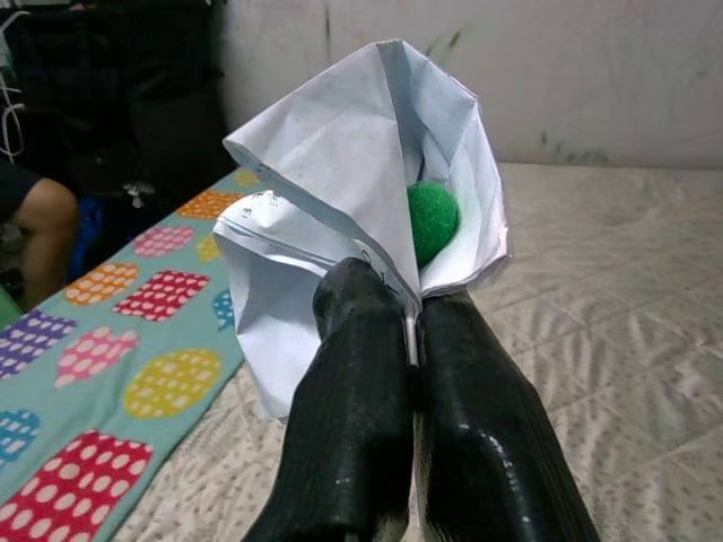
Prompt: Tell me the distance from the viewpoint to the green round blob seen at (432, 220).
1. 5.3 cm 2. 10.0 cm
Response: 2

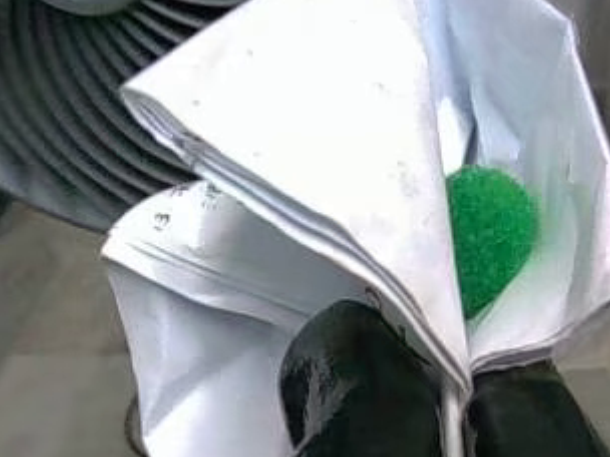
Prompt: Tell me the distance from the viewpoint to the crumpled white paper seen at (324, 165).
1. 8.7 cm 2. 4.8 cm
Response: 1

